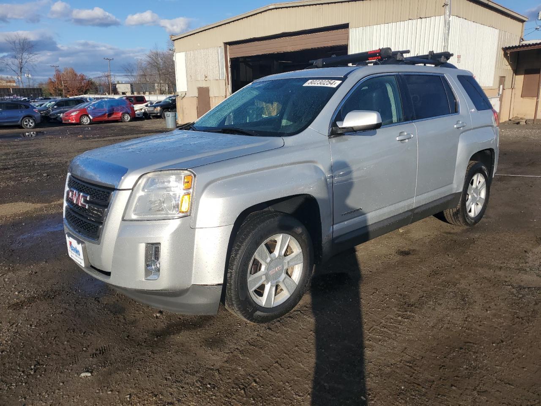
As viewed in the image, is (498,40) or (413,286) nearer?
(413,286)

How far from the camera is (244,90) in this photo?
15.1 feet

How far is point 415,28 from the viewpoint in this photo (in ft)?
49.3

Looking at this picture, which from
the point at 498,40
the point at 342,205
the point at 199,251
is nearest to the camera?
the point at 199,251

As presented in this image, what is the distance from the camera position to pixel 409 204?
168 inches

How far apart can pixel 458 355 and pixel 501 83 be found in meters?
20.8

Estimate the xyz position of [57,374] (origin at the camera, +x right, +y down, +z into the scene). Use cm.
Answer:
(-138, 111, 275)

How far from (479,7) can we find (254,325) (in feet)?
57.7

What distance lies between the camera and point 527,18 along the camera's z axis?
21.5 meters

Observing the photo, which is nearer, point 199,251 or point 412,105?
point 199,251

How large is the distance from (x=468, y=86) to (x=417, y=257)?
2230 millimetres

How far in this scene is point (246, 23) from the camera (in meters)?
20.2

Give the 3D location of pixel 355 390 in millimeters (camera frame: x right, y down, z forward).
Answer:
(507, 1118, 2527)

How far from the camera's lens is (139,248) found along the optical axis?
8.90ft

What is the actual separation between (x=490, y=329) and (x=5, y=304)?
3.94m

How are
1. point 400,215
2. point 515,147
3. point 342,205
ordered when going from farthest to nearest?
1. point 515,147
2. point 400,215
3. point 342,205

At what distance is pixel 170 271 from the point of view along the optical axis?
2717 millimetres

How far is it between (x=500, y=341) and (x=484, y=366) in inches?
14.0

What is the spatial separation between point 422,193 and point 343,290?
55.5 inches

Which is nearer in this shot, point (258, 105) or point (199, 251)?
point (199, 251)

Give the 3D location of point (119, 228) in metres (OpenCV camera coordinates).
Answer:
(-0.98, 0.16, 2.75)

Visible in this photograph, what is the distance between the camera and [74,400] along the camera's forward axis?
251cm

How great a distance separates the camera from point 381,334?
3.09 m
